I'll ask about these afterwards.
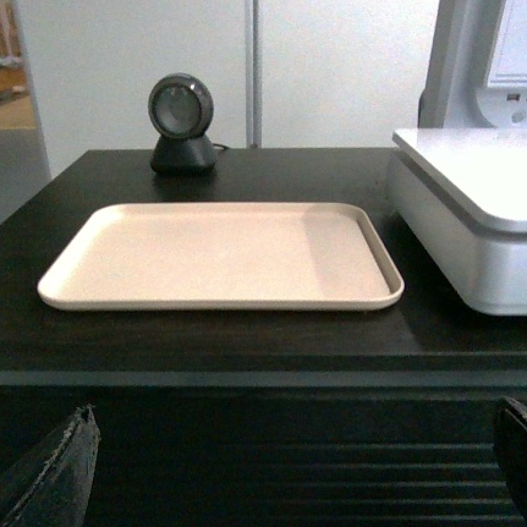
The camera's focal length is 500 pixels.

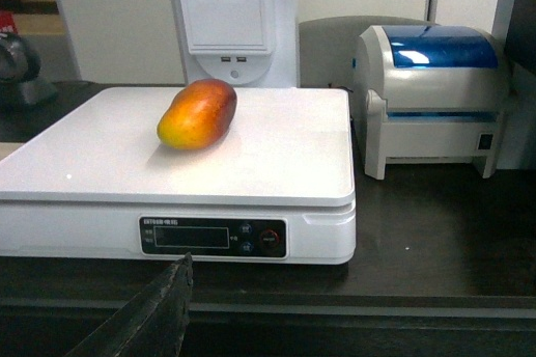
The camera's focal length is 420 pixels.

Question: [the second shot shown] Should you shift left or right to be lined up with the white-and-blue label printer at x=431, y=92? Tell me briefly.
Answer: Right.

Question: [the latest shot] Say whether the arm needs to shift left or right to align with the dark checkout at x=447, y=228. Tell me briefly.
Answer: Should be right.

